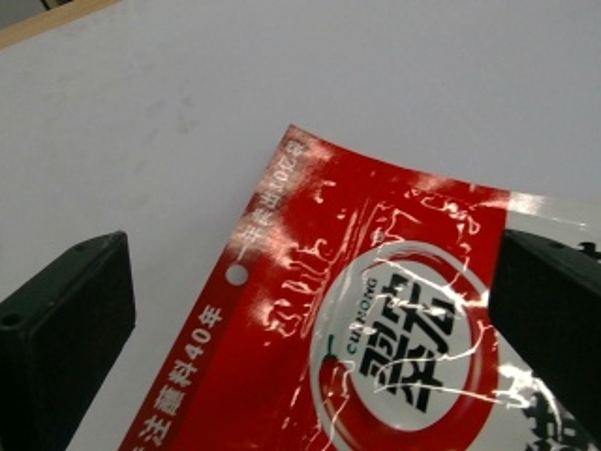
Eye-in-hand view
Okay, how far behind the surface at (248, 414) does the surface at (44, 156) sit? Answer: 0.098 meters.
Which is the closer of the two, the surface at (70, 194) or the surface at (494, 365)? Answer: The surface at (494, 365).
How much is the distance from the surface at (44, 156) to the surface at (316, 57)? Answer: 0.177 meters.
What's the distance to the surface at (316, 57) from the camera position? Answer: 0.258 meters.
